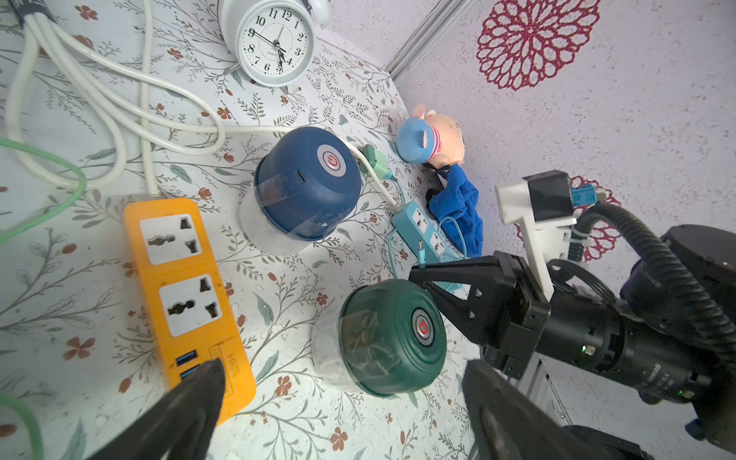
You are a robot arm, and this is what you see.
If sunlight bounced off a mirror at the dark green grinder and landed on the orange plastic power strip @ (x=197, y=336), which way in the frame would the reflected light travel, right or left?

left

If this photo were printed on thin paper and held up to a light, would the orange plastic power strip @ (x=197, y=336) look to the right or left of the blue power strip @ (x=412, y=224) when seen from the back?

right

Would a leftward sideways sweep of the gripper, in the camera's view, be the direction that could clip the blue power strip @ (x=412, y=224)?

no

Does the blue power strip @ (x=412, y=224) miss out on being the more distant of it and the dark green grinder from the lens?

no

